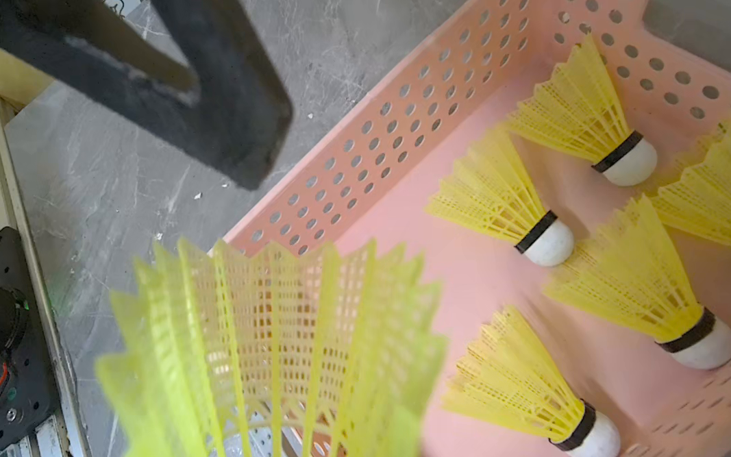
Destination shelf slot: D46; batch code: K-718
Query: What's the depth of the spot at pixel column 481, row 255 in this frame, in centimeters? No need to be exact.
Result: 32
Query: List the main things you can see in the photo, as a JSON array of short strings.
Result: ["yellow shuttlecocks", "pink plastic basket", "grey marbled surface", "dark gripper part"]
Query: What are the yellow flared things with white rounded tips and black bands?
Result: Shuttlecocks
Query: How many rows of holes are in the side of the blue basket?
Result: There is no blue basket; the one with holes in its sides is pink.
Query: How far from the camera would you say the spot at pixel column 707, row 3 is, in centimeters? No need to be exact.
Result: 26
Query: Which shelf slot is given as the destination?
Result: D46
Query: Depth to the box at pixel column 381, row 129, please. (Unit: centimeters) No need to be exact.
Result: 30
